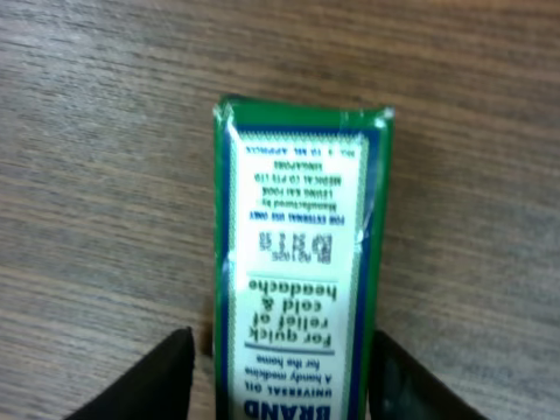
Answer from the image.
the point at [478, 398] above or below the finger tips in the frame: Below.
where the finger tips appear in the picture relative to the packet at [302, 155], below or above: Below.
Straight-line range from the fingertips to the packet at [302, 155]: 5.3 centimetres.
